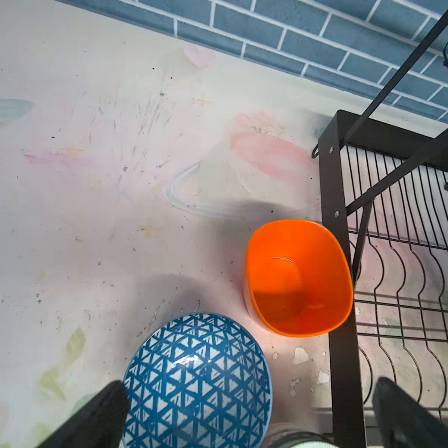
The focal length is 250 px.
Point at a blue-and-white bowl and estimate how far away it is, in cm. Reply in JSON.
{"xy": [198, 380], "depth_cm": 24.2}
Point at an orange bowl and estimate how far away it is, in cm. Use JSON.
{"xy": [298, 279], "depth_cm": 33.2}
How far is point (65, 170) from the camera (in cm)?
30.2
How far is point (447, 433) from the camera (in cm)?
6.5
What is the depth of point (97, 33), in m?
0.385
